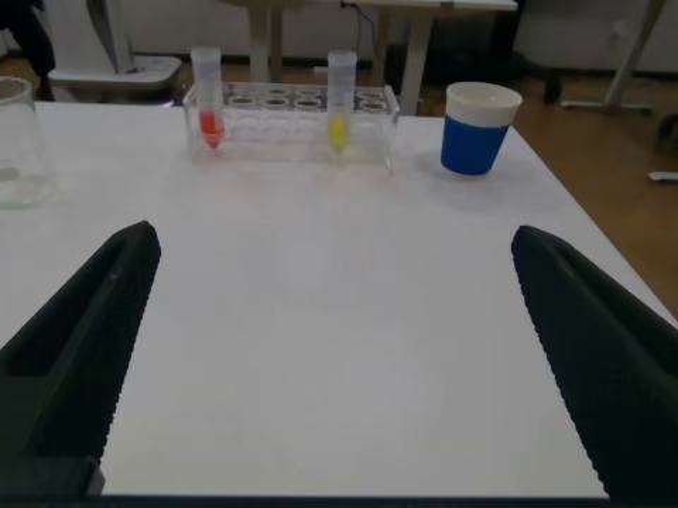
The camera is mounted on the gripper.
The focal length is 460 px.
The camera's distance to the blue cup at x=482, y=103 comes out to 46.8 cm.
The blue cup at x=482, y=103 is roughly 6.4 cm across.
